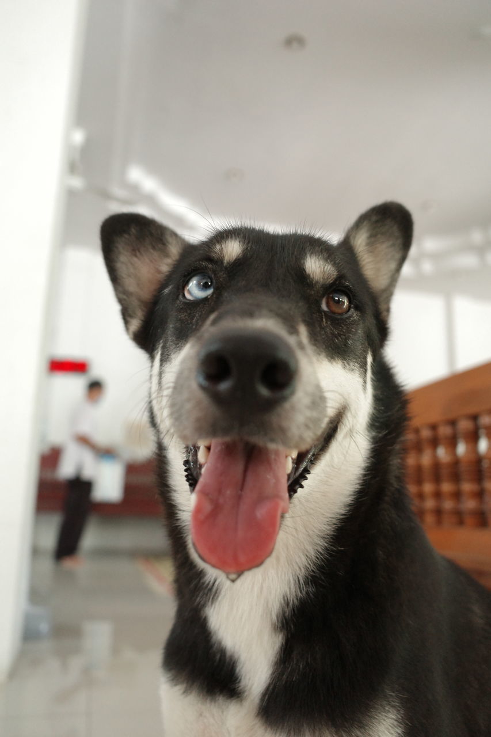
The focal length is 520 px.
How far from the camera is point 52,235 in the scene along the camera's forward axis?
96.6 inches

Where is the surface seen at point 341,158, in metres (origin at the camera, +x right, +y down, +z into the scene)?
(1.15, -2.53, 6.26)

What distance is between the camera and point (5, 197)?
239 centimetres

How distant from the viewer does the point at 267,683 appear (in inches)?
44.0

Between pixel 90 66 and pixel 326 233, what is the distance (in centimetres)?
454

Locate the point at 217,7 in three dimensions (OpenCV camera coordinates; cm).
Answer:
(-23, -298, 429)

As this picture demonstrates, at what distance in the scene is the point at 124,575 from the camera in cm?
505

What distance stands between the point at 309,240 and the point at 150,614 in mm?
2835

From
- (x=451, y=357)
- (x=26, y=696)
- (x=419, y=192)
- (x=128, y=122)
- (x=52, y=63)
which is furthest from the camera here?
(x=451, y=357)

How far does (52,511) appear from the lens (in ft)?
22.7

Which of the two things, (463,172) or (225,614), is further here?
(463,172)

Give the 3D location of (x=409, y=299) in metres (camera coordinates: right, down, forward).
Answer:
(2.84, -1.19, 9.02)

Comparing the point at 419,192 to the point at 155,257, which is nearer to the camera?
the point at 155,257

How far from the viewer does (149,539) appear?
739 centimetres

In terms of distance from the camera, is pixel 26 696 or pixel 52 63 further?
pixel 52 63

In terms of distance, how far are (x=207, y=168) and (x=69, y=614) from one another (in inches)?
205

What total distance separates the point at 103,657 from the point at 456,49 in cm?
540

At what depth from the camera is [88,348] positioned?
9.01 meters

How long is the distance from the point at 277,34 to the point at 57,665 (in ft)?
16.1

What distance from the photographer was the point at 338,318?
1.38 meters

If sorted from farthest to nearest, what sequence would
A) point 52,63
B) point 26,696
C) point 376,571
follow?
point 52,63
point 26,696
point 376,571

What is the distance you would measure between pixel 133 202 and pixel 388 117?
3578 mm

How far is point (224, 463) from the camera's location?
1.05 m
